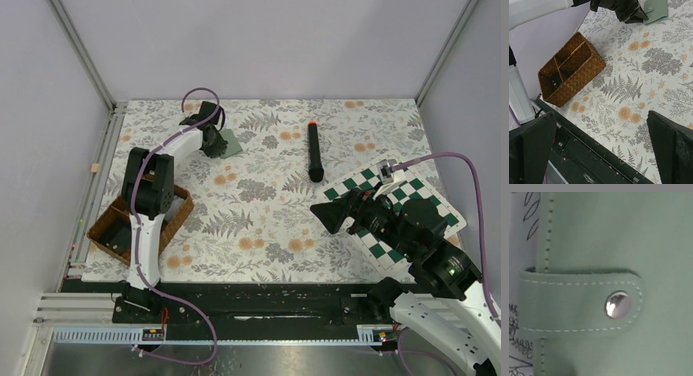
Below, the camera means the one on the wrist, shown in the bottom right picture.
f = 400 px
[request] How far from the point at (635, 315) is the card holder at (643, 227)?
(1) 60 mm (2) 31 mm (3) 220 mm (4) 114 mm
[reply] 2
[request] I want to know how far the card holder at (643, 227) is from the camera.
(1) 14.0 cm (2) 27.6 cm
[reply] 1
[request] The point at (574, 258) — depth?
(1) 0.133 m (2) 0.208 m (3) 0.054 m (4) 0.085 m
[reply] 1
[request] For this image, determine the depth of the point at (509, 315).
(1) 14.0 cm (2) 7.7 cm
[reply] 1
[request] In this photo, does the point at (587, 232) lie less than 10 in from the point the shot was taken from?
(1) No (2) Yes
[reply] 2
